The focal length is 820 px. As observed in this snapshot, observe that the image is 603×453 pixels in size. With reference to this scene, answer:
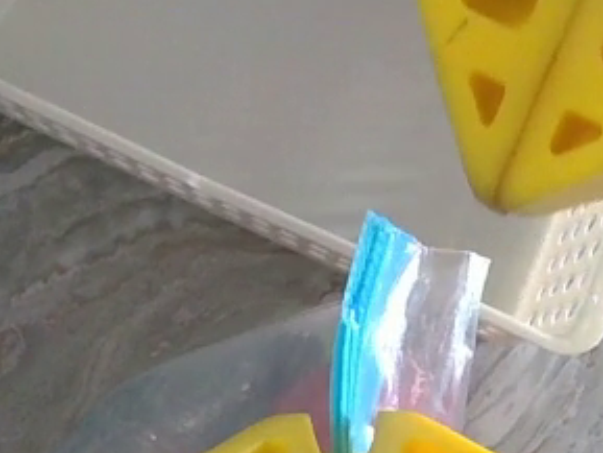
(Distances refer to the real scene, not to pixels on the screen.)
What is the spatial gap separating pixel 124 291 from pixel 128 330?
0.02 meters

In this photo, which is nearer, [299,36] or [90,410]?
[90,410]

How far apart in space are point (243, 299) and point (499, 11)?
0.31 metres

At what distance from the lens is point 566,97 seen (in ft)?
0.31

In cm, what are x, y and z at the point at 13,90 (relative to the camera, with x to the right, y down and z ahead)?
(-11.9, -5.6, 33.8)

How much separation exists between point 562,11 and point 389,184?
12.89 inches

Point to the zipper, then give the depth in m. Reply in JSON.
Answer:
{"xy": [374, 316], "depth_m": 0.099}

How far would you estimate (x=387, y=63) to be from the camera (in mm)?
434

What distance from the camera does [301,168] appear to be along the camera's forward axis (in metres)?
0.42

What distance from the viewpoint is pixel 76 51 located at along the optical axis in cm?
42.5

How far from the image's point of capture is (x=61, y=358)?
39.5 cm

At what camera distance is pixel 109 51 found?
42.6 centimetres

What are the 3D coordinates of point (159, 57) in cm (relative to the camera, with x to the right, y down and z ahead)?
(-7.4, -8.9, 42.7)

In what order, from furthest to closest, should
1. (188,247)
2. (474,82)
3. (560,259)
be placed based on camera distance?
(188,247) > (560,259) > (474,82)

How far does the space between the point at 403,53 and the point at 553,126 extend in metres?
0.35

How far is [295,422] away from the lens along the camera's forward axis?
90 millimetres

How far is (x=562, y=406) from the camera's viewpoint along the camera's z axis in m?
0.40

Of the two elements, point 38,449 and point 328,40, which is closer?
point 38,449
